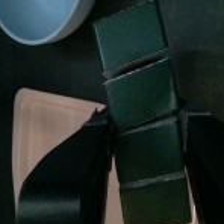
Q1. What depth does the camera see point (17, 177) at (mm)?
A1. around 279 millimeters

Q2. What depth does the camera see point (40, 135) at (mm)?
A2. around 264 millimeters

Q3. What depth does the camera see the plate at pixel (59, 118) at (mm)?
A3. around 249 millimeters

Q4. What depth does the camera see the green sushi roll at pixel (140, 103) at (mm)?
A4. around 119 millimeters

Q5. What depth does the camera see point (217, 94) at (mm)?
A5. around 185 millimeters

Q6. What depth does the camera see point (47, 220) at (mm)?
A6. around 75 millimeters

